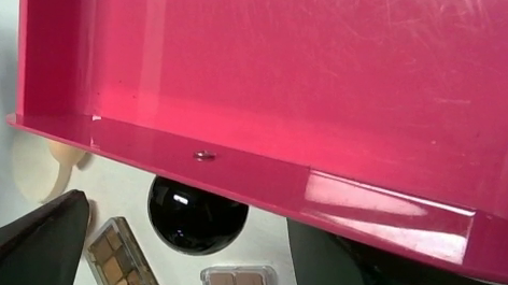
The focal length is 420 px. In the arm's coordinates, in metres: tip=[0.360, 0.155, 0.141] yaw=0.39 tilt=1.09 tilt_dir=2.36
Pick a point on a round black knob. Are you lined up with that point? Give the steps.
Round black knob: pixel (196, 221)
Where the gripper would land if it went straight down: (186, 201)
Gap right in the image ~ 0.014 m
Gap up in the image ~ -0.006 m
Image right, in the arm's axes = (cos(yaw), sin(yaw)) = (cos(0.39), sin(0.39)) = (0.925, 0.380)
Image up, in the arm's axes = (-sin(yaw), cos(yaw)) = (-0.380, 0.925)
Move = gap right * image right + gap up * image up = 0.014 * (0.925, 0.380) + (-0.006) * (-0.380, 0.925) = (0.015, 0.000) m
Goal = tip + move = (0.360, 0.155) + (0.015, 0.000) = (0.375, 0.155) m
Length of the move = sqrt(0.015**2 + 0.000**2) = 0.015 m
Lined up (within 0.02 m)? 0.015 < 0.02, so yes
